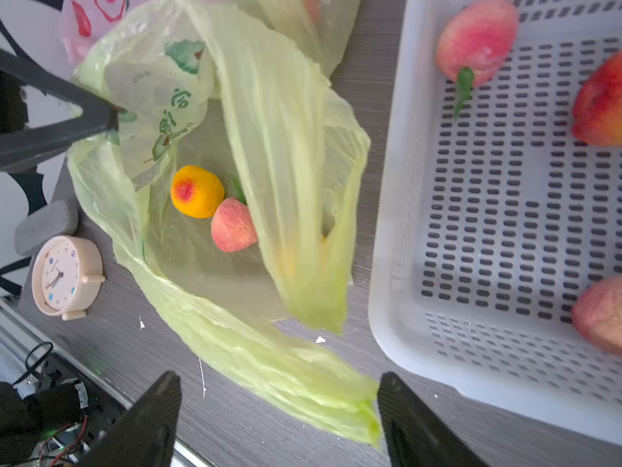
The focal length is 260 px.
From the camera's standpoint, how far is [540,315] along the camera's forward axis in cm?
26.3

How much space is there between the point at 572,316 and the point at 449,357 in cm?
14.3

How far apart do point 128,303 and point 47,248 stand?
0.594ft

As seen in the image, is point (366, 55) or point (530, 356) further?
point (366, 55)

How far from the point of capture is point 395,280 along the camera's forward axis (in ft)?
0.741

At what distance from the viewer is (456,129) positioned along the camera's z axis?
295mm

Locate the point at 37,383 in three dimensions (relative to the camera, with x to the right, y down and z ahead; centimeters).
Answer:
(-46.7, 23.9, 39.9)

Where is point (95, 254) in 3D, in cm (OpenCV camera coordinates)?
(-36.9, 3.3, 41.2)

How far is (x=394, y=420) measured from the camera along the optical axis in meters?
0.087

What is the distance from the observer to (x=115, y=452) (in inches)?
2.35

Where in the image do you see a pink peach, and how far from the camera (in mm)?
(234, 224), 279 mm

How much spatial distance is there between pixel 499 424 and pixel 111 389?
50.2 centimetres

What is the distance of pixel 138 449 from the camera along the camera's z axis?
6.7 centimetres

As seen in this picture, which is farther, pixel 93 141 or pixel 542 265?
pixel 542 265

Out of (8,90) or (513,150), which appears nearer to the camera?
(8,90)

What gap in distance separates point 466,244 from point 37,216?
673 mm

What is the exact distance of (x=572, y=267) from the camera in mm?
259

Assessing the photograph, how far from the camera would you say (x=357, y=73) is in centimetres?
33.8
